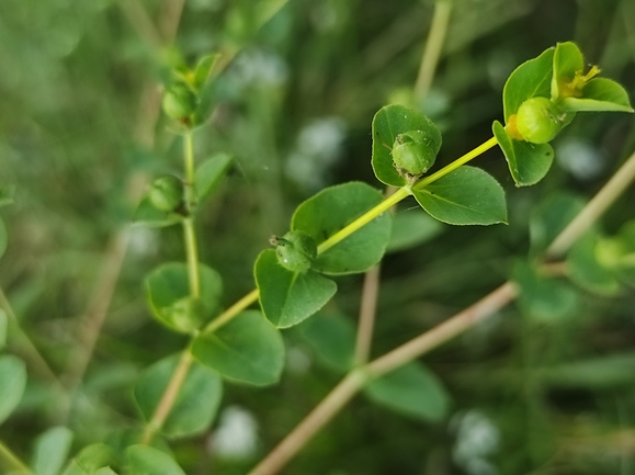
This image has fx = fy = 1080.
Operator: What's the 3D distance the plant stem @ column 190, row 221 to the oval green leaf @ column 337, row 218?
Robot: 1.1 centimetres
